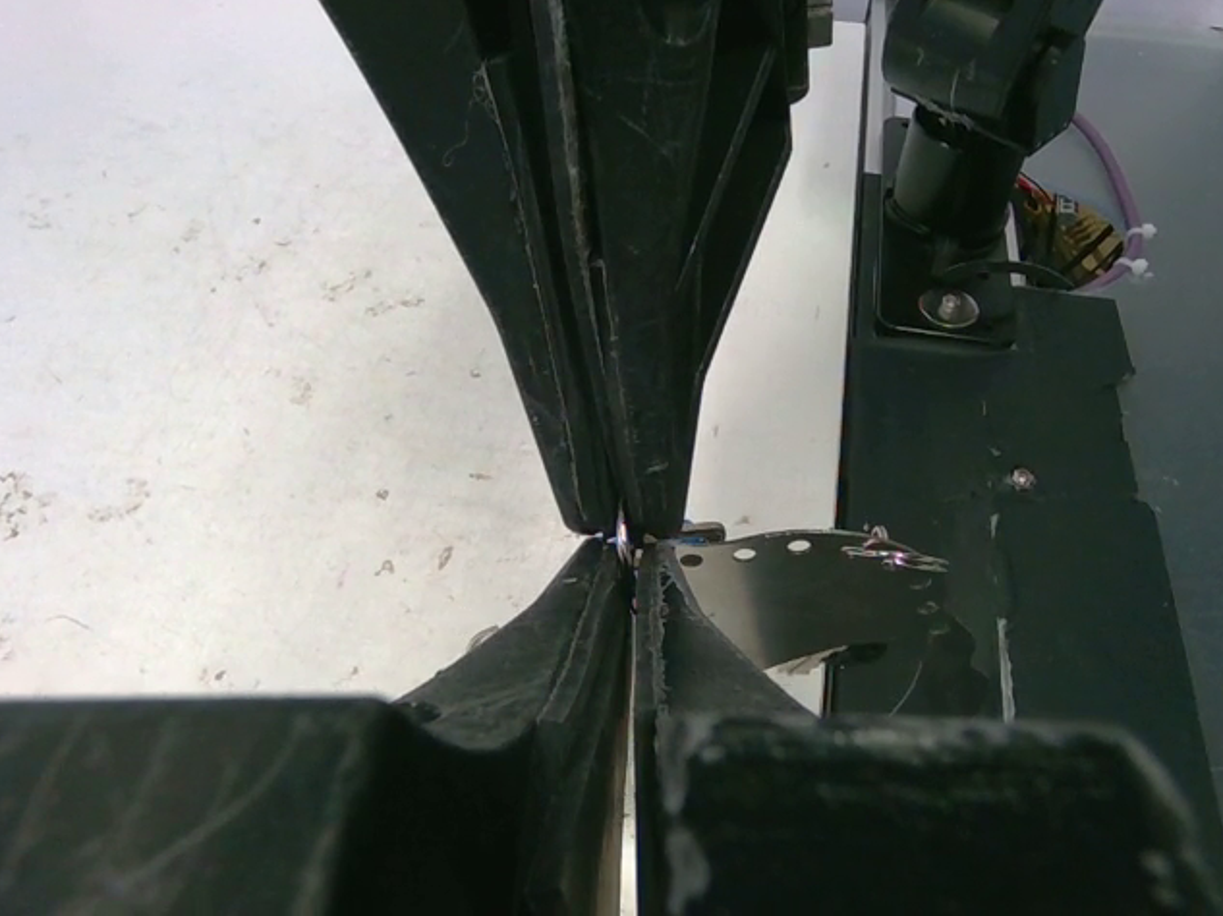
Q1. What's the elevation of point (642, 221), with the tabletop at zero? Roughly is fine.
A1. 23 centimetres

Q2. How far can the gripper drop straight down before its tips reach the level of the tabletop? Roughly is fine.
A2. 17 centimetres

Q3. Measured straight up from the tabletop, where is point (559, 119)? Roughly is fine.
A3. 24 centimetres

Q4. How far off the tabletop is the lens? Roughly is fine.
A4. 30 centimetres

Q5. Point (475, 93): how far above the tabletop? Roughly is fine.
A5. 24 centimetres

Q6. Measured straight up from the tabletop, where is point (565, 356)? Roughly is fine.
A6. 21 centimetres

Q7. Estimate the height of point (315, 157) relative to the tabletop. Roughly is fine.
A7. 0 centimetres

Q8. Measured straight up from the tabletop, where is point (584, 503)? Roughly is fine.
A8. 19 centimetres

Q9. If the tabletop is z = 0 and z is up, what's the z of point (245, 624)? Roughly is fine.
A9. 0 centimetres

